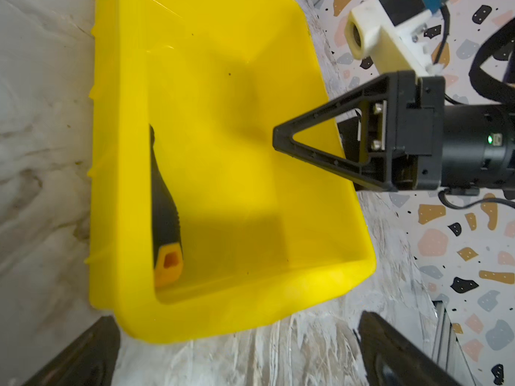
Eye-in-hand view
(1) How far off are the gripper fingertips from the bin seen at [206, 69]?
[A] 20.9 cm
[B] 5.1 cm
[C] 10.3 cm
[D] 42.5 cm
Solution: A
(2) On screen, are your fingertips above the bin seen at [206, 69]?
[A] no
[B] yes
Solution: A
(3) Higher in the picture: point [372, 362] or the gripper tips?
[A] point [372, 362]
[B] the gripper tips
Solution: B
